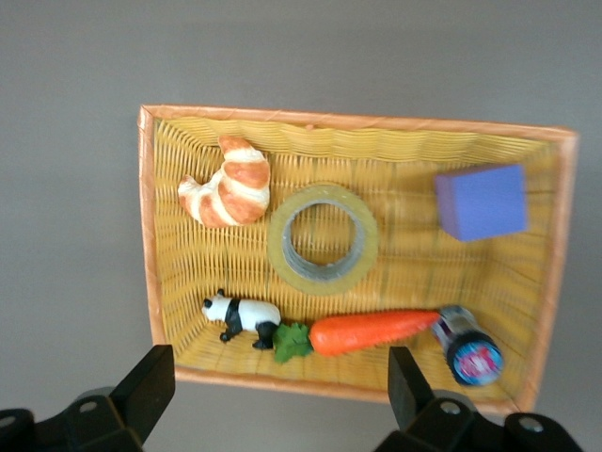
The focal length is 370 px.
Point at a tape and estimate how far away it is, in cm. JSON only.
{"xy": [312, 278], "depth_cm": 37.6}
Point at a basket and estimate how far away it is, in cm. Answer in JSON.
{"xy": [386, 159], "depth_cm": 38.3}
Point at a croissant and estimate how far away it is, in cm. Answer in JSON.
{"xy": [235, 198], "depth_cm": 35.8}
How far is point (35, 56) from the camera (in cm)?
39.8
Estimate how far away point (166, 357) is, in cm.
14.3
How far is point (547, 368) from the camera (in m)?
0.424
